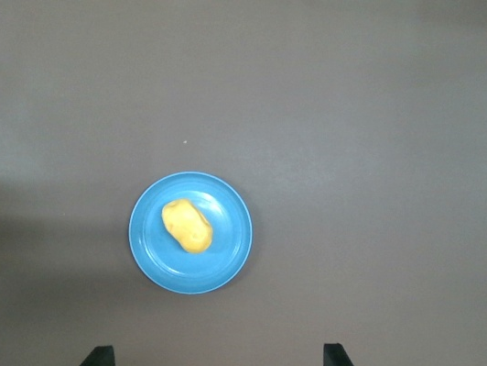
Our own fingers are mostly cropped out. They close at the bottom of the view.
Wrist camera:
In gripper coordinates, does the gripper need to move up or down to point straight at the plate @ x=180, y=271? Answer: down
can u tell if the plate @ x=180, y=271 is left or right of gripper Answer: left
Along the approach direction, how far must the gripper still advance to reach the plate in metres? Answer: 0.415
